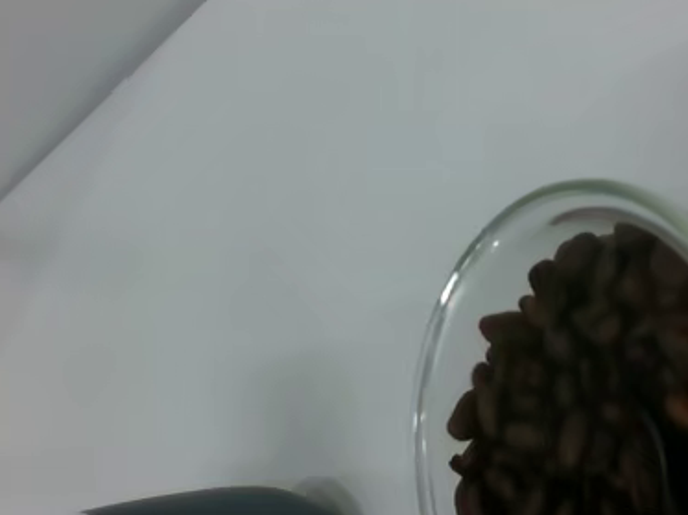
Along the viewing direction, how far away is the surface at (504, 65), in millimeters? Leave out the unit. 326
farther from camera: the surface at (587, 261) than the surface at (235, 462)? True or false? false
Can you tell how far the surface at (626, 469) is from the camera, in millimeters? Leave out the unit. 184
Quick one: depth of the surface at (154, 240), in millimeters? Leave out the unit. 565
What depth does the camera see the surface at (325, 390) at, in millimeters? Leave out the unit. 403
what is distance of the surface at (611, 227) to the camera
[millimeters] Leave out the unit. 209
